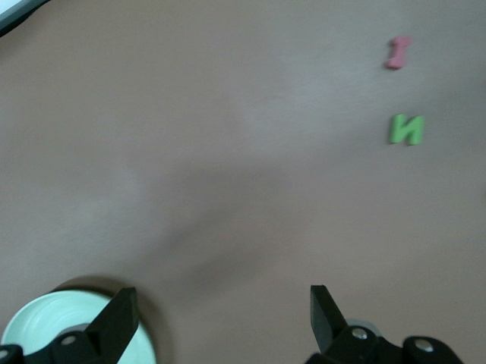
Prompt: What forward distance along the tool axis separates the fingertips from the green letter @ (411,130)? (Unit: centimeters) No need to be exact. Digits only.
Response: 17

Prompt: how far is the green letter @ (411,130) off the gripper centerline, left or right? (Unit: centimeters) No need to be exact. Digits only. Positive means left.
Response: -20

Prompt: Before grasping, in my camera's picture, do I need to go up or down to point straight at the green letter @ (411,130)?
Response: up

